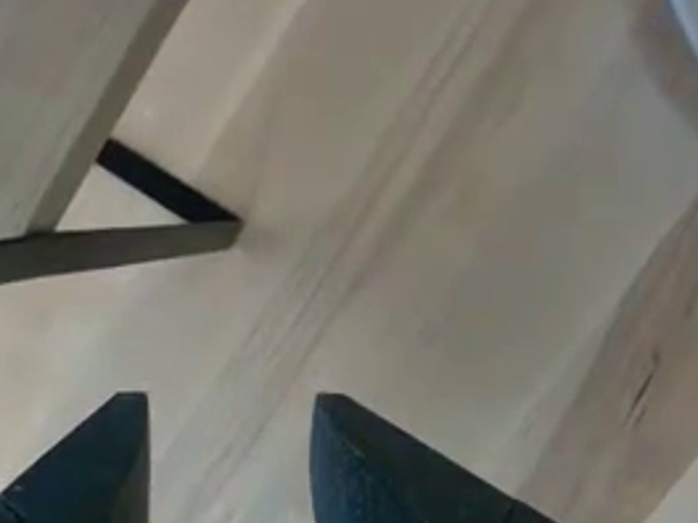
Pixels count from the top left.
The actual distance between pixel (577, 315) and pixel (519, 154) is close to 0.053 m.
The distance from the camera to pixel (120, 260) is 0.197 m.
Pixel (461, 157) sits 0.286 m from the camera.
